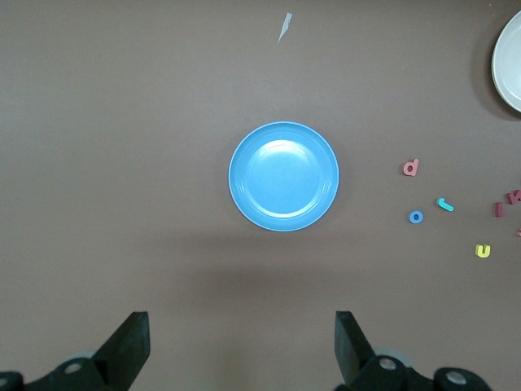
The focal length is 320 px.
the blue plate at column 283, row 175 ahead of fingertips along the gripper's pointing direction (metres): 0.43
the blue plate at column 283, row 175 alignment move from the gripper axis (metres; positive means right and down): (0.05, -0.07)
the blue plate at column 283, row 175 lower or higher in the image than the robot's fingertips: higher
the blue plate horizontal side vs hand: right
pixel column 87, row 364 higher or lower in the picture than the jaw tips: lower
